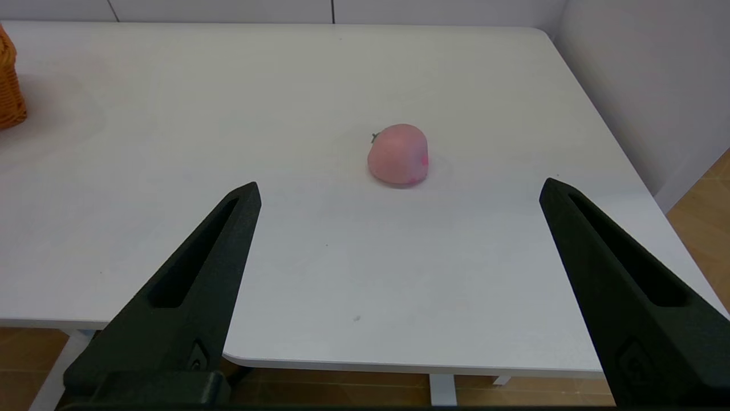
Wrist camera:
Say the depth of the peach at (x=398, y=154). [millimeters] Just the number. 344
how far the peach at (x=398, y=154) from the surface at (x=220, y=184)
[millimeters] Just the number. 182
Estimate the distance from the camera to the surface at (x=560, y=105). [millimeters] Just the number. 451
The surface at (x=264, y=164) — depth (millimeters)? Just the number. 391
Looking at this photo, what's the depth of the surface at (x=157, y=245) (millimeters)? Just the number. 323
what depth is the surface at (x=145, y=154) at
[millimeters] Just the number. 409
